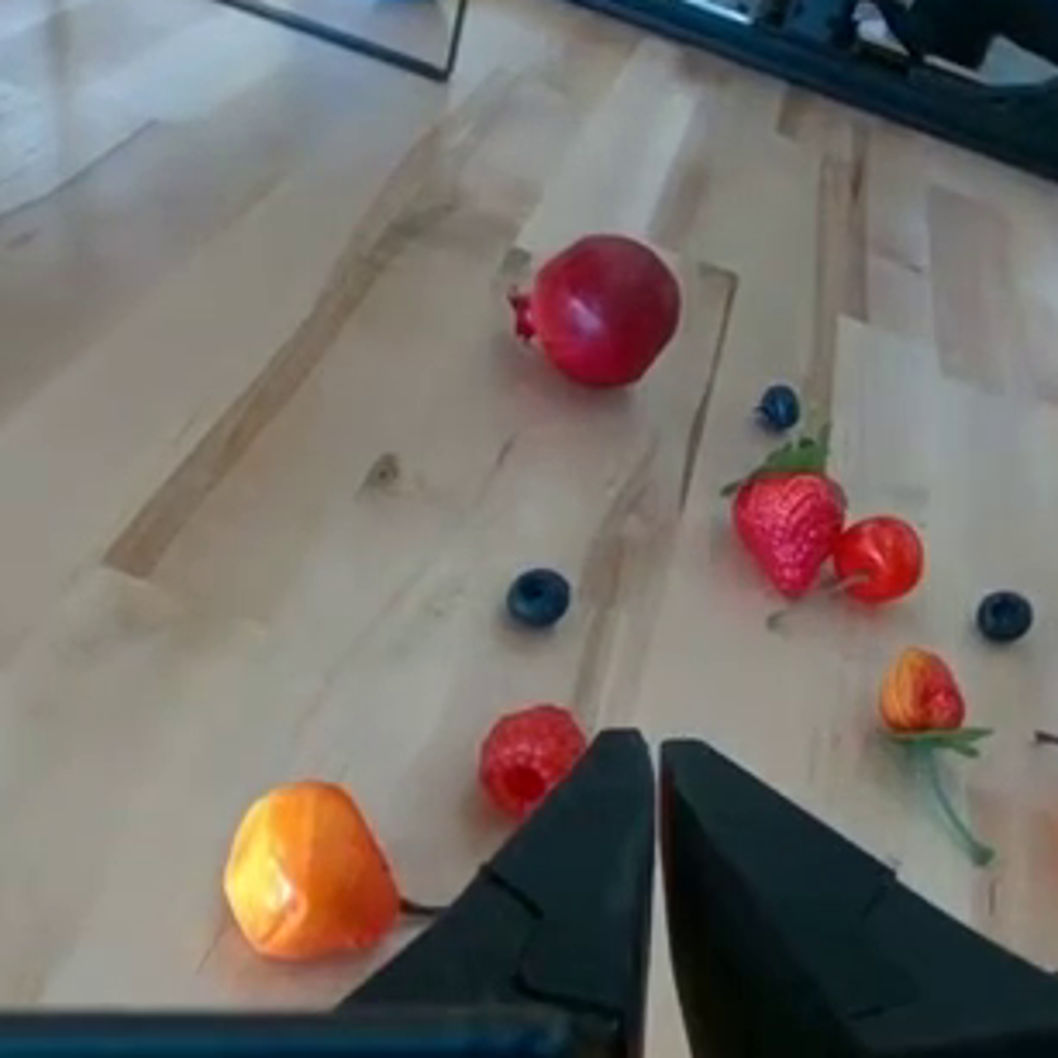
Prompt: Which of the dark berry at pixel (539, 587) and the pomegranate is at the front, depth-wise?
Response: dark berry

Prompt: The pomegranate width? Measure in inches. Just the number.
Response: 1.9

